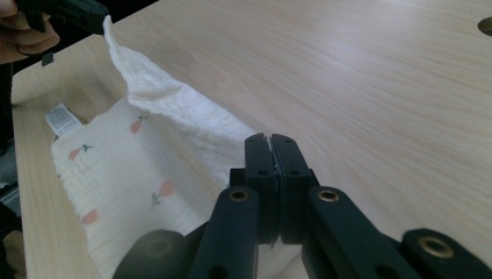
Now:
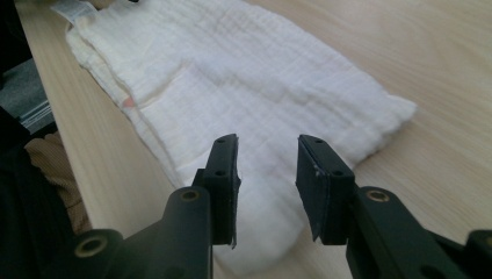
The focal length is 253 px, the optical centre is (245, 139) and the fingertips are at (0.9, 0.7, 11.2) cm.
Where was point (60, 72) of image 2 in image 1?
[38, 184]
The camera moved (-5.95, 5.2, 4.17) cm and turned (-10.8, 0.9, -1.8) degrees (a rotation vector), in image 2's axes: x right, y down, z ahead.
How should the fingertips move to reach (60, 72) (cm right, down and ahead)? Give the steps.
Same point in image 1: (38, 184)
Lens distortion: small
Corrected for the turn = (38, 184) rotated by (10.8, -0.9, 1.8) degrees = (34, 130)
Shift in y = 130 - 72 = 58 px
Pixels from centre = 130 - 139 = -9 px
Depth = (focal length × move down - pixels from centre × move ahead) / shift = (253 × 5.2 - (-9) × 4.17) / 58 = (1315.6 - (-37.53)) / 58 = 1353.13 / 58 = 23.3 cm
Right of the camera ≈ -17.2 cm
Down from the camera ≈ -6.2 cm
From the fingertips = (right, down, depth) - fingertips = (-17.2, -6.2, 23.3) - (0.9, 0.7, 11.2) = (-18.1, -6.9, 12.1) cm
Would the fingertips close on that exact spot? no
